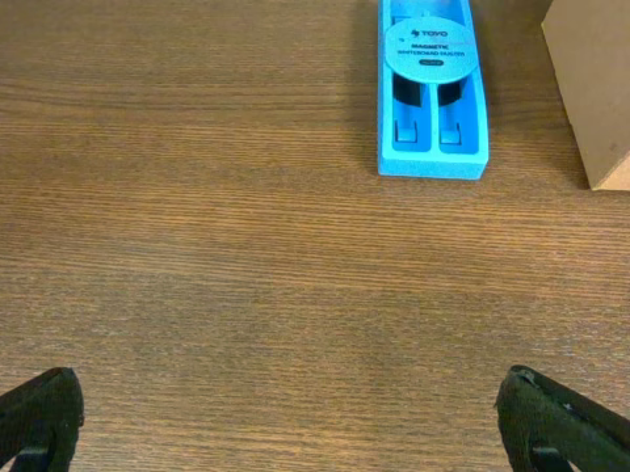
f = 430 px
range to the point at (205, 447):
16.8 cm
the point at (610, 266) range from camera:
20.5 cm
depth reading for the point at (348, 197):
22.5 cm
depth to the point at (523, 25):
28.8 cm
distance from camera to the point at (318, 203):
22.3 cm
